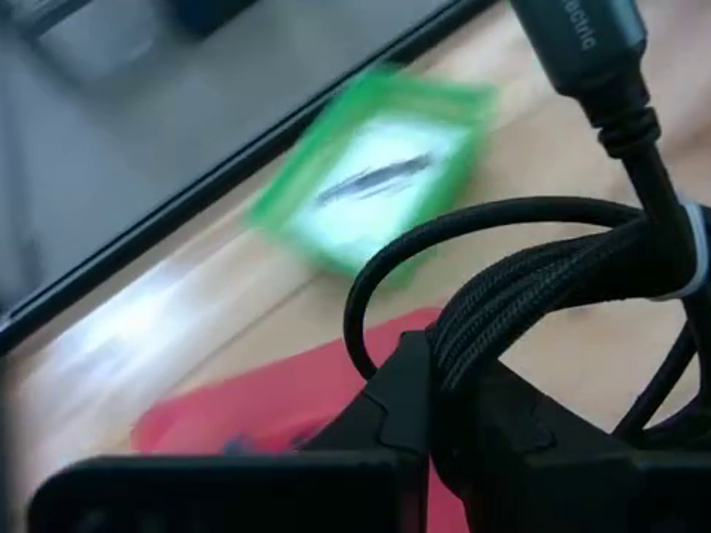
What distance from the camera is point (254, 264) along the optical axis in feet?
1.237

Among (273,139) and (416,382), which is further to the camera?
(273,139)

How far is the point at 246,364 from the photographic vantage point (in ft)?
1.086

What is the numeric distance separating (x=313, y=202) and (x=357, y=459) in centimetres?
31.5

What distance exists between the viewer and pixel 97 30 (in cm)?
213.9

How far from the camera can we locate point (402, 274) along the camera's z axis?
332mm

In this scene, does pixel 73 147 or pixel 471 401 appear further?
pixel 73 147

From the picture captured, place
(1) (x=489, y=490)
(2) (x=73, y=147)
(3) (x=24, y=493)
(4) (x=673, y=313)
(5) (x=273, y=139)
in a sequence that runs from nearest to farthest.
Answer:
1. (1) (x=489, y=490)
2. (4) (x=673, y=313)
3. (3) (x=24, y=493)
4. (5) (x=273, y=139)
5. (2) (x=73, y=147)

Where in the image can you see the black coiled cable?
(627,326)

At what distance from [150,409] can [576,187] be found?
331 mm

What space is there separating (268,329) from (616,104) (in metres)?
0.302

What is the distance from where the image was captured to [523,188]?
0.337m

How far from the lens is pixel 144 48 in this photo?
6.426 ft

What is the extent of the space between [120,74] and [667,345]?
210.4 centimetres

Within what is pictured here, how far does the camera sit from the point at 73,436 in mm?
344

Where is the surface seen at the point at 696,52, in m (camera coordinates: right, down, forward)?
(0.274, -0.172, 0.363)

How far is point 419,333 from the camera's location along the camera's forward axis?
0.342ft

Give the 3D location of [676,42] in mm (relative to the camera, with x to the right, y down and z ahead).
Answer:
(265, -186, 375)
